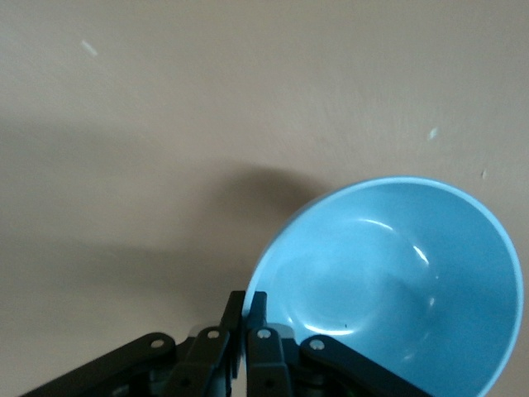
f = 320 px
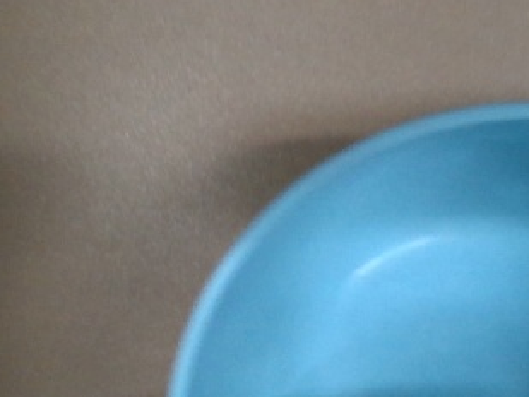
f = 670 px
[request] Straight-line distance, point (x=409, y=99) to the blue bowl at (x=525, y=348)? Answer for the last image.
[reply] Somewhere around 7.0cm.
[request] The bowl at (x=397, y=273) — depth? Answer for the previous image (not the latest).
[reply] 18.6cm from the camera.
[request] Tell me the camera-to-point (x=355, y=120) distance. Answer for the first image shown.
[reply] Estimated at 21.4cm.
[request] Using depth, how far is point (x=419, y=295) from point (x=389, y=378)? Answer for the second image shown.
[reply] I get 2.3cm.
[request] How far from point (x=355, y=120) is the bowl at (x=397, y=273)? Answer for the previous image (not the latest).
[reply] 10.2cm
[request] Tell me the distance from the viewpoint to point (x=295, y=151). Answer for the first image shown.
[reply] Looks like 21.1cm.
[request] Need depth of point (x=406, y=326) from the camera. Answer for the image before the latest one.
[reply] Roughly 18.4cm.
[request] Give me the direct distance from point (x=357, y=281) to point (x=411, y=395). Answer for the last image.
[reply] About 3.4cm apart.
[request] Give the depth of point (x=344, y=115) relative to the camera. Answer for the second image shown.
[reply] About 17.0cm.
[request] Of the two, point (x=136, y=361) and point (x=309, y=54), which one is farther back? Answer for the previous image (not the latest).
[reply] Point (x=309, y=54) lies farther out.
